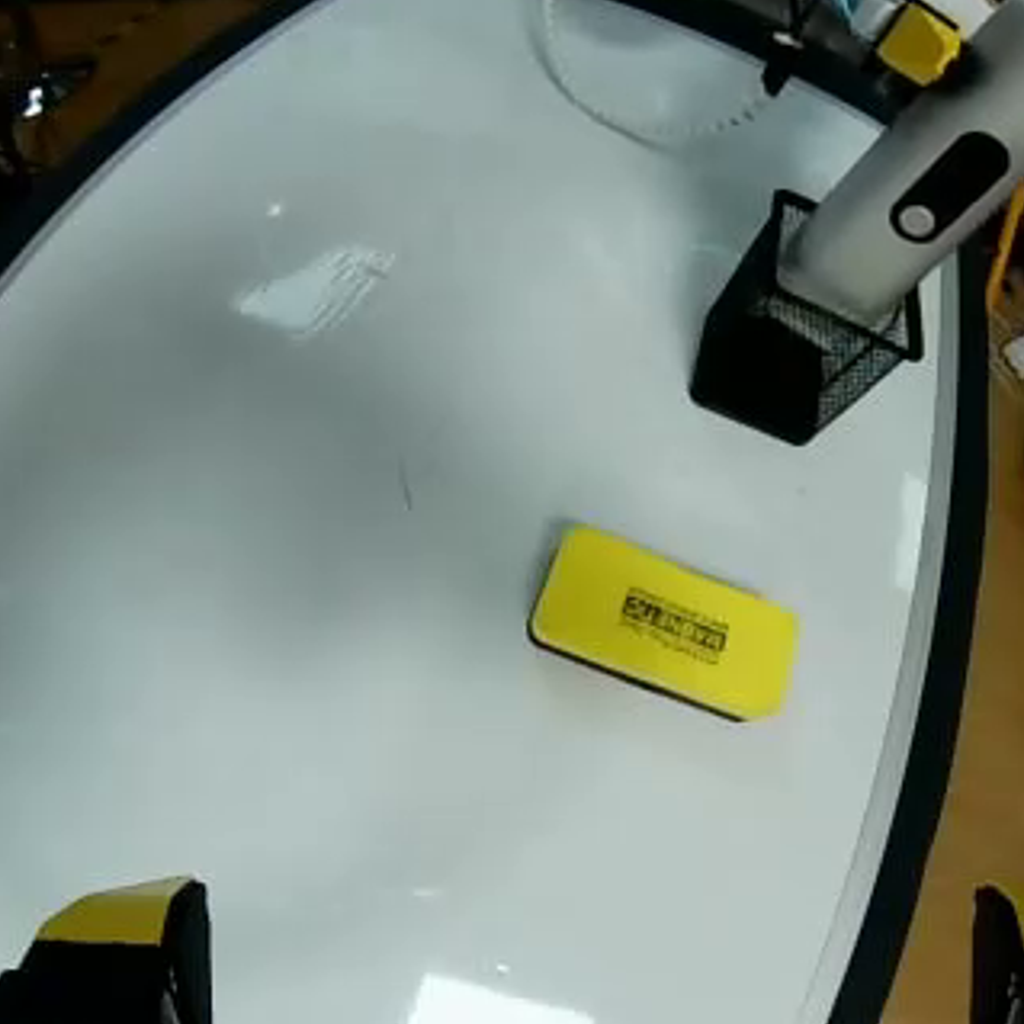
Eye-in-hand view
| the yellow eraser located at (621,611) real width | 0.050 metres |
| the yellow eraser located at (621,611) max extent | 0.109 metres |
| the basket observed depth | 0.331 metres |
